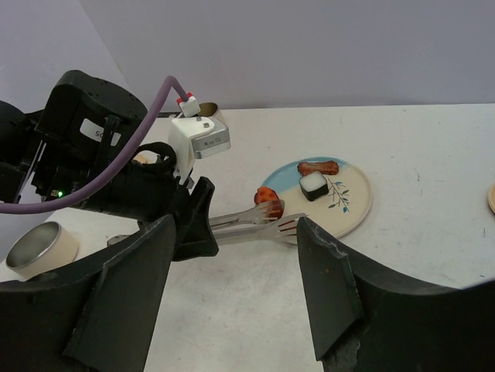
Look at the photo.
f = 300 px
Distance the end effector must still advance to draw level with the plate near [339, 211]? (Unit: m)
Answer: 0.212 m.
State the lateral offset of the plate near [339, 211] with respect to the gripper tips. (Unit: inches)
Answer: 6.2 in to the right.
